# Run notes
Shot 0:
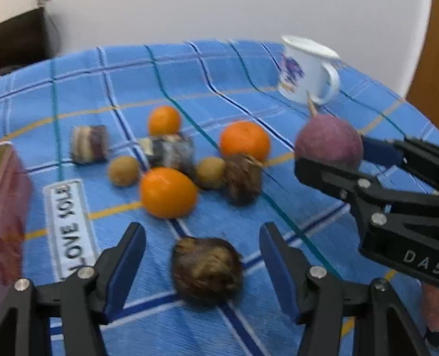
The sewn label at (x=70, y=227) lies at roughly 14 centimetres from the camera.
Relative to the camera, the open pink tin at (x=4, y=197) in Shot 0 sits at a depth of 11 centimetres.
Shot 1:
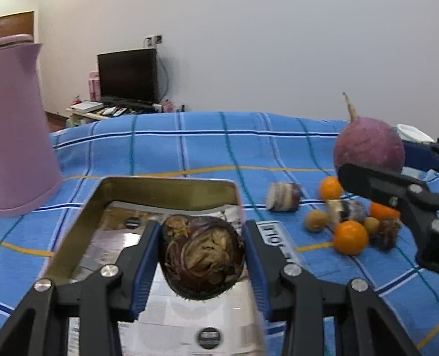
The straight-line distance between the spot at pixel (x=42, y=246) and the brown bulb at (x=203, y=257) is 21 centimetres.
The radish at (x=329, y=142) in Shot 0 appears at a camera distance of 13 centimetres.
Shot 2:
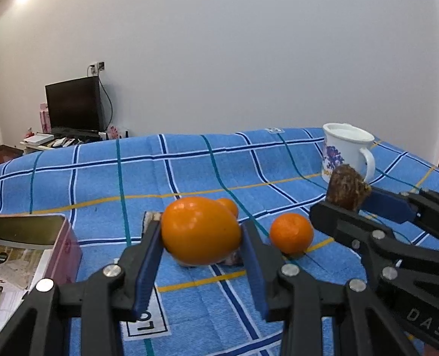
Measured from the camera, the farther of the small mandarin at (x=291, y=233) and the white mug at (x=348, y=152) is the white mug.
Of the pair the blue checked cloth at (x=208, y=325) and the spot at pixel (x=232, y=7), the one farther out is the spot at pixel (x=232, y=7).
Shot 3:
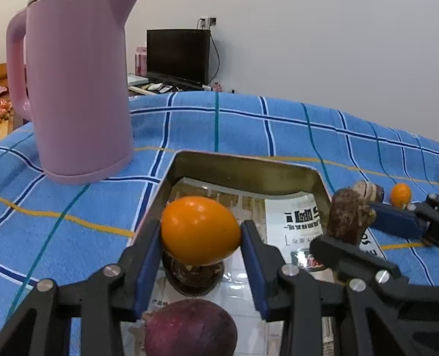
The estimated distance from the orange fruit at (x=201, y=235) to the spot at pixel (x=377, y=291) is 8 centimetres.
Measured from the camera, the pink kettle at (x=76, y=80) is 18 centimetres away.
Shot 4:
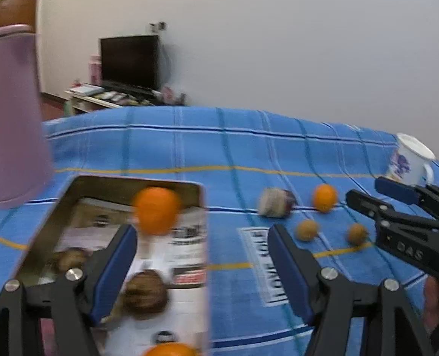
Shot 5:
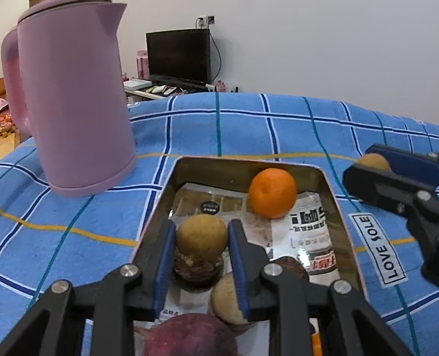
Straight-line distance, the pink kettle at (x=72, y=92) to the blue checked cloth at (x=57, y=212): 13 centimetres.
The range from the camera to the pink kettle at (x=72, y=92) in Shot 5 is 18 centimetres.
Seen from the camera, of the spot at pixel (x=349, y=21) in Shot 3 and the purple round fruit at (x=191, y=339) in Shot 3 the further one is the spot at pixel (x=349, y=21) in Shot 3.
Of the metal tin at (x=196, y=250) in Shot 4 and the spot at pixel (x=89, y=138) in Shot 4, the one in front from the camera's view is the metal tin at (x=196, y=250) in Shot 4.
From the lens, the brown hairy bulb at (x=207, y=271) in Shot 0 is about 12 centimetres away.
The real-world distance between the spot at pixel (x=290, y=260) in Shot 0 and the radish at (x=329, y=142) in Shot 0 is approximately 8 centimetres.
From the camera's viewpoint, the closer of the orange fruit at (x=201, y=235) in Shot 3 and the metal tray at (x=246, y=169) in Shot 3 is the orange fruit.
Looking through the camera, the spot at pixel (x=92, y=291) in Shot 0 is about 7 centimetres away.
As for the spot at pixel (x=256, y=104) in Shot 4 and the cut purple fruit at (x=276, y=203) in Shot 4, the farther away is the spot at pixel (x=256, y=104) in Shot 4.
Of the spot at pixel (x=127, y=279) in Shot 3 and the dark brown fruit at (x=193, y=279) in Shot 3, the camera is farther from the dark brown fruit at (x=193, y=279) in Shot 3.
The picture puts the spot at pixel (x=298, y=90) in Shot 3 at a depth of 137 centimetres.
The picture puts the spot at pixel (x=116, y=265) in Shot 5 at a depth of 17 centimetres.
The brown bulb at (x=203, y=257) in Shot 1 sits 9 centimetres from the camera.
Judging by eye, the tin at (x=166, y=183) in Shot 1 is 24 centimetres from the camera.
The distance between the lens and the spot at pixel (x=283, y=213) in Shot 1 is 27 centimetres.
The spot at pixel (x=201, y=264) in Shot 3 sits 10 centimetres from the camera.
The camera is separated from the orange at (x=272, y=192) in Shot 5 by 20 centimetres.
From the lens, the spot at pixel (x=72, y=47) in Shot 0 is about 117 centimetres away.
